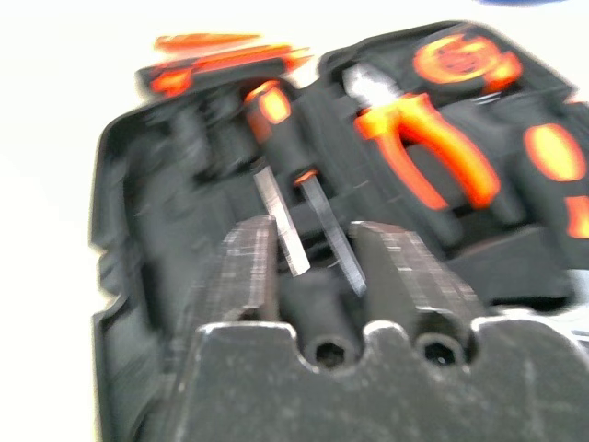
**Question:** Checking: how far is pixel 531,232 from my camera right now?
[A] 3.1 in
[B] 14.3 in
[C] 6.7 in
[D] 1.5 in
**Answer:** C

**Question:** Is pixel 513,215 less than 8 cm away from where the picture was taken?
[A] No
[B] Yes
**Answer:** A

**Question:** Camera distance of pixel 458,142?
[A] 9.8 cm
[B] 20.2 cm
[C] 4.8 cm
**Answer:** B

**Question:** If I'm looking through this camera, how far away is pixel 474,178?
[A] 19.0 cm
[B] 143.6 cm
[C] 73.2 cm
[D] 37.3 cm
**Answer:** A

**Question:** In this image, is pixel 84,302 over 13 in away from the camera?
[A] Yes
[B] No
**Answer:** B

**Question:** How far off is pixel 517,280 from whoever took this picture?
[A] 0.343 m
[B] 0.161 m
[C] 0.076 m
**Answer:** B

